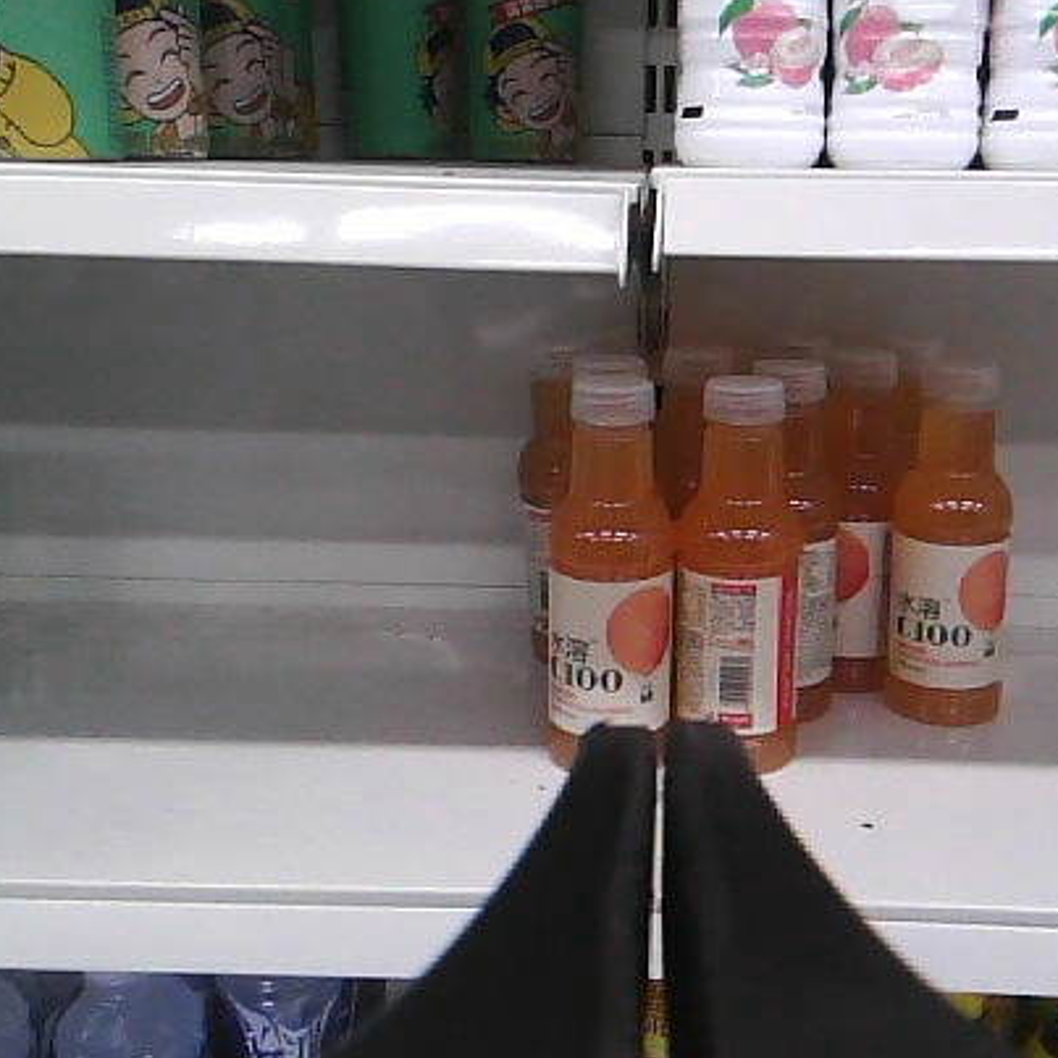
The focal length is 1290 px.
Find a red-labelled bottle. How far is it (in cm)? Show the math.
Pixel: (951, 555)
Endpoints: (940, 722), (962, 363)
Span in the image = √((962 - 940)² + (722 - 363)²) = 360 px
Actual span ≈ 19.5 cm
Distance = focal length × actual span / span in the image = 1290 × 19.5 / 360 = 69.9 cm
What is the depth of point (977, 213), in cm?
45.0
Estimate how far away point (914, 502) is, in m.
0.699
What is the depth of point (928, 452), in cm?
69.5
